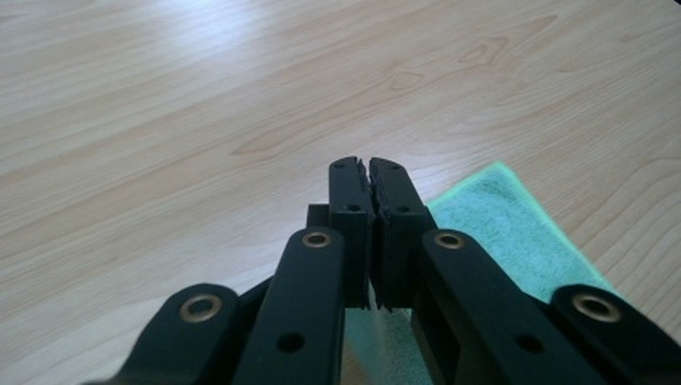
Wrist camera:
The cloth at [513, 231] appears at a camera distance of 21.9 centimeters.
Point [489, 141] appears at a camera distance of 24.9 centimeters.
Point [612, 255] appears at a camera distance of 22.2 centimeters.
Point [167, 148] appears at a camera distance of 21.4 centimeters.
